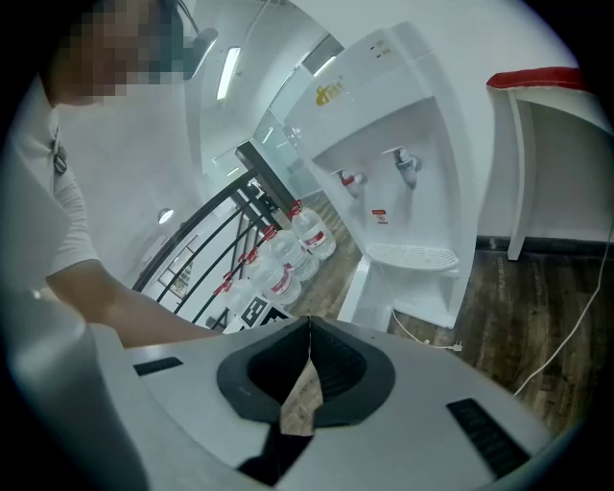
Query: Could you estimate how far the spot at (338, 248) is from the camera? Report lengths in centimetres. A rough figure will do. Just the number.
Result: 130
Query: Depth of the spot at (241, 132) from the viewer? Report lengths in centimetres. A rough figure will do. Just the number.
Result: 299
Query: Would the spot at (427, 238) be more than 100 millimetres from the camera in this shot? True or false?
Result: true
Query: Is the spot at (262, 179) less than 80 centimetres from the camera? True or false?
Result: false
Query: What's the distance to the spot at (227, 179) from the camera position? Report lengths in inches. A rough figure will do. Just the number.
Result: 123
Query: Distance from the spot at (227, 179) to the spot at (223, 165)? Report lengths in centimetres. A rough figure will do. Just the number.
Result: 40
